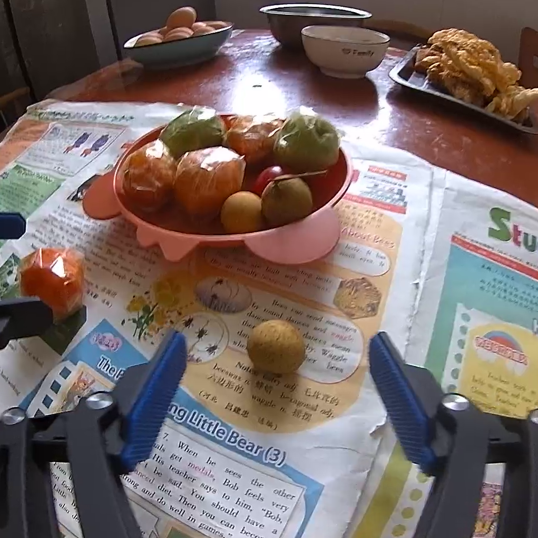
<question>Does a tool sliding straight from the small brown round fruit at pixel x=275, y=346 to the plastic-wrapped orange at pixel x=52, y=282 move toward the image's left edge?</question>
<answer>Yes</answer>
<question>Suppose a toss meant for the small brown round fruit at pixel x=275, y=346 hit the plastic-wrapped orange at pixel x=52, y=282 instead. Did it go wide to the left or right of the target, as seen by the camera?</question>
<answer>Left</answer>
